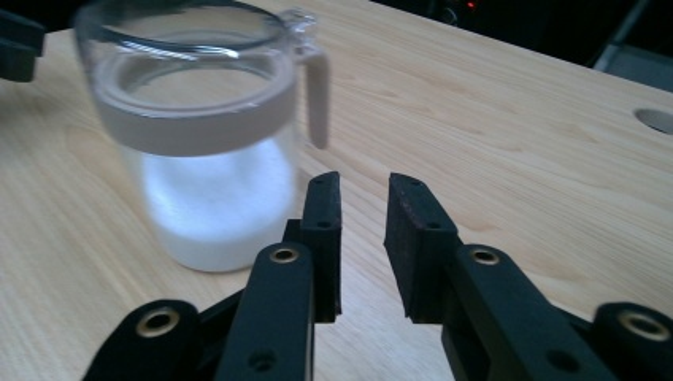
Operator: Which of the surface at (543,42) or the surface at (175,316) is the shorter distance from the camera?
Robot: the surface at (175,316)
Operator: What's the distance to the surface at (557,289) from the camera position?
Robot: 18.2 cm
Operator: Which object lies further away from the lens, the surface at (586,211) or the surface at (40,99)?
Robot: the surface at (40,99)
